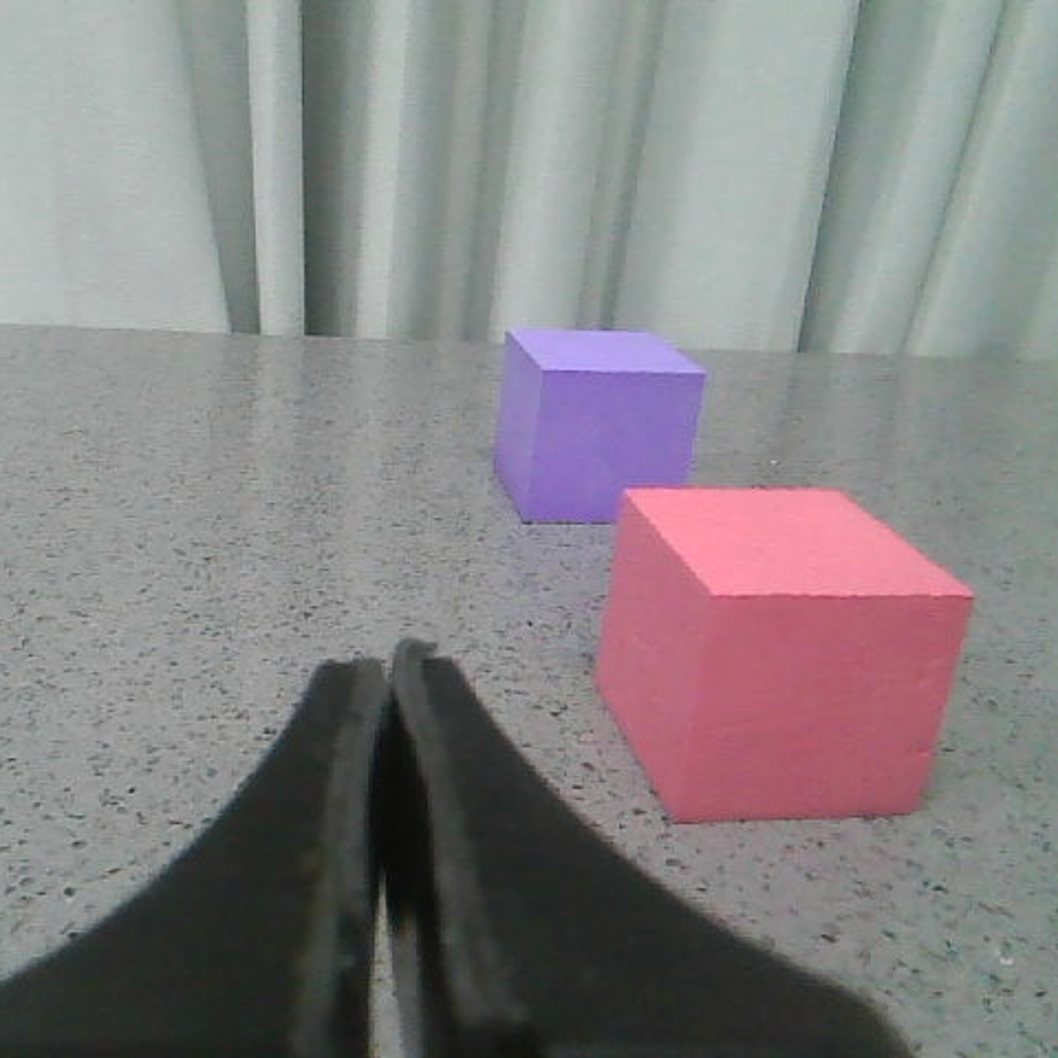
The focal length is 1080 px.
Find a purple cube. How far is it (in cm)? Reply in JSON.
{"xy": [596, 422], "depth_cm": 39.0}
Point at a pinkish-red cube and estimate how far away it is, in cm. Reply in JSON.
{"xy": [779, 649], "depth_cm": 23.5}
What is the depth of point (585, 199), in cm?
64.9
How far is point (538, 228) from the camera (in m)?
0.645
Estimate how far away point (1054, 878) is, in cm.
23.9
